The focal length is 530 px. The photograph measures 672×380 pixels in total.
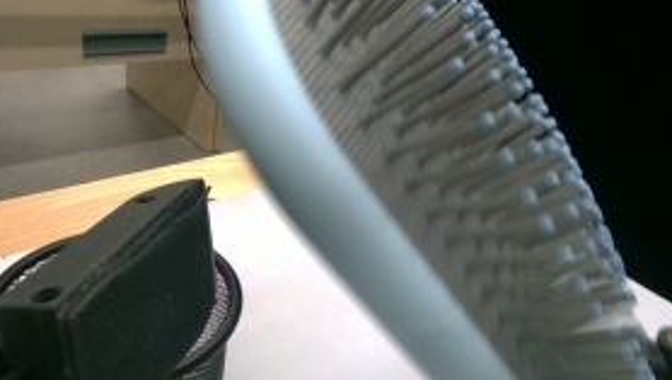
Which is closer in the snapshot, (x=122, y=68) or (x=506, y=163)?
(x=506, y=163)

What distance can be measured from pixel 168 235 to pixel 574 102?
1.231 metres

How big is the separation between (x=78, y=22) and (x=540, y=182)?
1460 mm

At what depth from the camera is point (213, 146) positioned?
5.780ft

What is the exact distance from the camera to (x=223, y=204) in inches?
17.65

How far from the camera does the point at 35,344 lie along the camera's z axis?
2.83 inches

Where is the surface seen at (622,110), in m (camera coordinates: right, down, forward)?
(0.631, -0.176, 1.079)

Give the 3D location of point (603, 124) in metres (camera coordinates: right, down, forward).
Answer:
(0.608, -0.148, 1.121)

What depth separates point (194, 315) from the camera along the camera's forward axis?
10.5 centimetres

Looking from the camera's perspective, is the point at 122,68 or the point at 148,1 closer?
the point at 148,1

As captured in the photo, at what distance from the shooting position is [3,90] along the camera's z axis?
6.131 ft

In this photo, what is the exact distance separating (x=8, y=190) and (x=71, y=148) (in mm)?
255

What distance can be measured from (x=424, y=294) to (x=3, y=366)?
5.7 centimetres

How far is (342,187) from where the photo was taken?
0.066m

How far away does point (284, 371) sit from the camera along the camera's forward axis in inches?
12.39

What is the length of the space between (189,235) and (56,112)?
1938 millimetres

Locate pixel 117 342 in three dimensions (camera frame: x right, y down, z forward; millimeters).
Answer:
(-32, 22, 82)

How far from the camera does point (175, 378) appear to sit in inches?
7.56

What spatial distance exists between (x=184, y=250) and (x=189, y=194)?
11 mm

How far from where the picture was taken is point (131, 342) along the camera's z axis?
0.280ft

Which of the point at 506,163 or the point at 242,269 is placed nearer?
the point at 506,163

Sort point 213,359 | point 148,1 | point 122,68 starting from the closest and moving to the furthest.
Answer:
point 213,359, point 148,1, point 122,68

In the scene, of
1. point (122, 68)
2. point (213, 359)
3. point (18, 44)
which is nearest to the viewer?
point (213, 359)
